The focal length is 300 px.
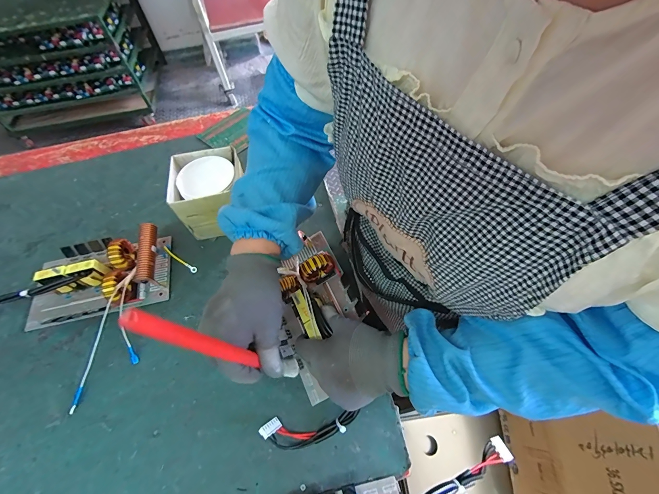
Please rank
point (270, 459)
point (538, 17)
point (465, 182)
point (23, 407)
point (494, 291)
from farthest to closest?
1. point (23, 407)
2. point (270, 459)
3. point (494, 291)
4. point (465, 182)
5. point (538, 17)

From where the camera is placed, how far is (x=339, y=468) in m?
0.369

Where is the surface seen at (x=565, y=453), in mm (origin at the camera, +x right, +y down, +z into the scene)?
(372, 327, 466)

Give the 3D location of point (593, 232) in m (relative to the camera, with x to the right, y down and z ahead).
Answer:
(0.135, -0.008, 0.151)

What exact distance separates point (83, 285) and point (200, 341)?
434mm

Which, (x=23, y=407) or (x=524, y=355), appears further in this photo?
(x=23, y=407)

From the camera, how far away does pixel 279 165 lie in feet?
1.134

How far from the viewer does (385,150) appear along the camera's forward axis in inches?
8.57

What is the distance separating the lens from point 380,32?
0.189 meters

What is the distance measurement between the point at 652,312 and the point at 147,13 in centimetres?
298.8

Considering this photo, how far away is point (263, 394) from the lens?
0.417 metres

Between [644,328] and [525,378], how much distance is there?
3.54 inches

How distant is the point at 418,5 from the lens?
0.169 m

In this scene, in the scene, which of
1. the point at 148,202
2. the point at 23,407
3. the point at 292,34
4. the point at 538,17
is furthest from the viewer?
the point at 148,202

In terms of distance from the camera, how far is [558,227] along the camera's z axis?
16.2 centimetres

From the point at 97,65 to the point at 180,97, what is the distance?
1.720 ft

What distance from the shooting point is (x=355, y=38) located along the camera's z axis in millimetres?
198

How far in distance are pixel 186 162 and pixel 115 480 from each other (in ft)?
1.530

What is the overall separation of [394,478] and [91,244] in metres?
0.615

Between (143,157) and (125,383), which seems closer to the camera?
(125,383)

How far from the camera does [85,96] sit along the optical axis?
2126mm

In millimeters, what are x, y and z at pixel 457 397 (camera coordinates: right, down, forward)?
(114, 135, 264)

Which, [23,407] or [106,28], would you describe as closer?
[23,407]
